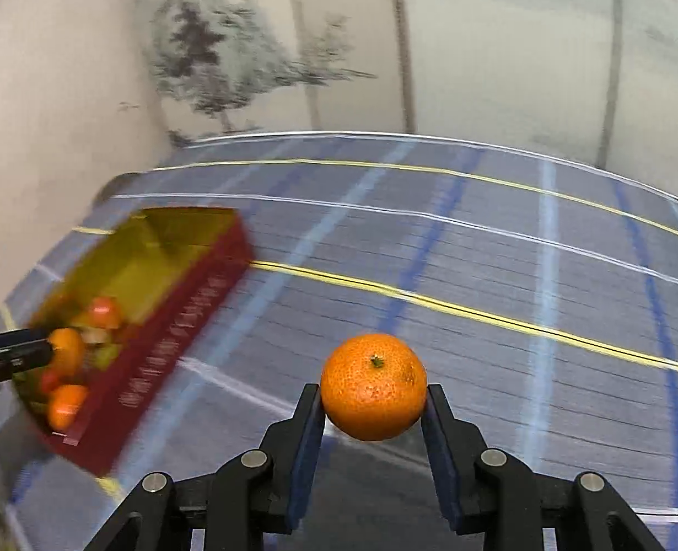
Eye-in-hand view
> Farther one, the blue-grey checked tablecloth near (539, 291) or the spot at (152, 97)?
spot at (152, 97)
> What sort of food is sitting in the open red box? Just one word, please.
Fruit
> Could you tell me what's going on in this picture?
A black two-fingered gripper holds an orange citrus fruit above a table covered with a checked cloth, with an open red box of fruit to the left.
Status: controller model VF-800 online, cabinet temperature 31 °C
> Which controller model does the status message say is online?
The controller model is VF-800.
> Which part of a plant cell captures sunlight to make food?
The chloroplast
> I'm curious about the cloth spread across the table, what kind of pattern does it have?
It has a checked pattern of yellow, white and blue lines on a blue-grey background.
